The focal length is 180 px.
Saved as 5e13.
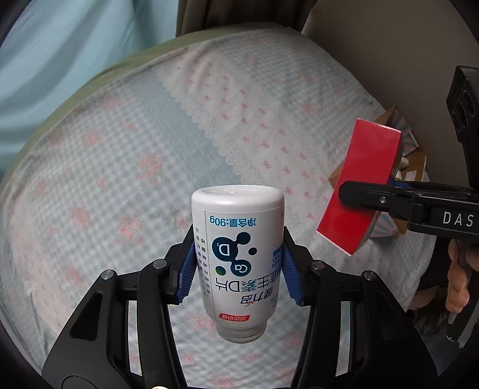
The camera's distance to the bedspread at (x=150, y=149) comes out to 11.7 in.
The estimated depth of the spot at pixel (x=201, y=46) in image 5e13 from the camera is 15.1 in.
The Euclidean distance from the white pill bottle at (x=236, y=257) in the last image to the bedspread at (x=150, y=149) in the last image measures 11.0 in.
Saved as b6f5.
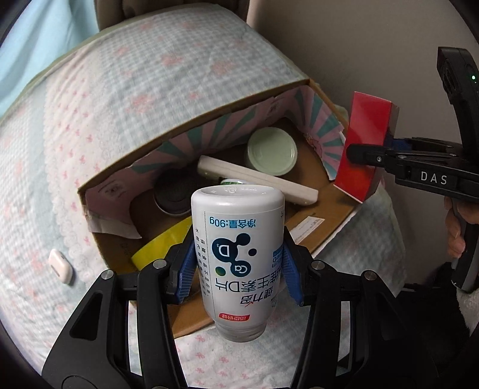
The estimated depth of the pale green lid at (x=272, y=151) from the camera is 9.4 in.
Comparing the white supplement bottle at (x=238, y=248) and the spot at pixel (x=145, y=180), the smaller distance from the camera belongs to the white supplement bottle at (x=238, y=248).
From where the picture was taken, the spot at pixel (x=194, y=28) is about 13.2 in away.
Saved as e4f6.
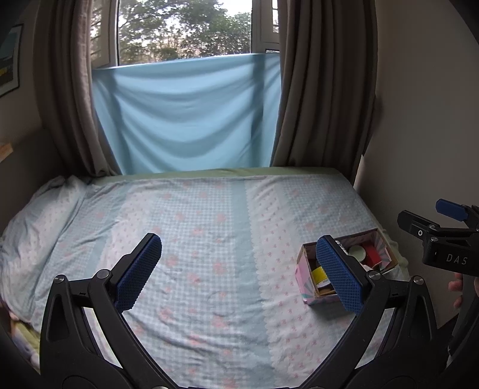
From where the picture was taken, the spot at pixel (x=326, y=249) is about 3.9 in away.
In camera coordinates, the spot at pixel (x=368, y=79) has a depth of 28.1 in.
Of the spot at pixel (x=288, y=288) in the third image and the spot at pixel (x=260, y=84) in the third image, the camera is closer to the spot at pixel (x=288, y=288) in the third image.
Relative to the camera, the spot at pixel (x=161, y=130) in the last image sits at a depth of 42.4 in.
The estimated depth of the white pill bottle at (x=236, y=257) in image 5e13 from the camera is 3.4 in.
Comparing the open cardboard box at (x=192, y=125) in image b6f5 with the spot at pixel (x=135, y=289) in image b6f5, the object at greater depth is the open cardboard box at (x=192, y=125) in image b6f5.
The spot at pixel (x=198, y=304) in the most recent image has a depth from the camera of 17.7 in.
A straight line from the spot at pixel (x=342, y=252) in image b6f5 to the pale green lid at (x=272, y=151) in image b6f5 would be 8.3 in long.
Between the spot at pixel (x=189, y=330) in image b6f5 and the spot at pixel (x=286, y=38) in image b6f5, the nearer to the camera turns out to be the spot at pixel (x=189, y=330) in image b6f5.
